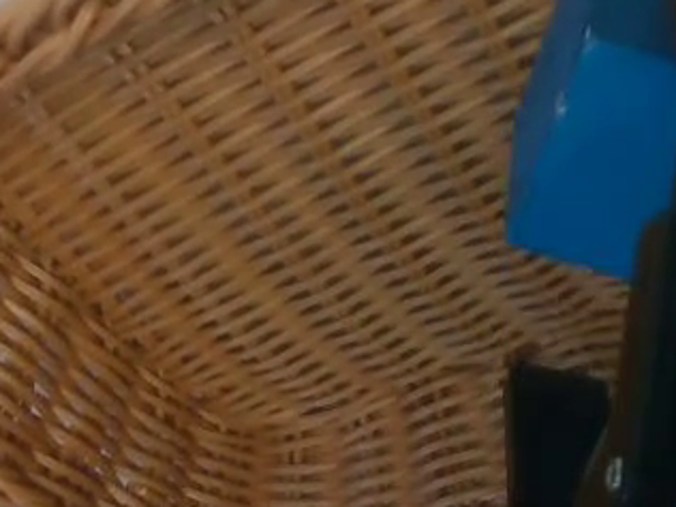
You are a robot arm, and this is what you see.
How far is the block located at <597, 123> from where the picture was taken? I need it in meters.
Its depth is about 0.237m.
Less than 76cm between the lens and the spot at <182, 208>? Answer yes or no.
Yes
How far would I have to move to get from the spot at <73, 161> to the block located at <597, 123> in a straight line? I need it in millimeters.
I get 145mm.
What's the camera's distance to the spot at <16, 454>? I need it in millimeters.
Approximately 342mm.
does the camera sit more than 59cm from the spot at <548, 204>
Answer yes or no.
No
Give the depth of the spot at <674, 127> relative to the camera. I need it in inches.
The camera is 9.2in from the spot at <674, 127>.
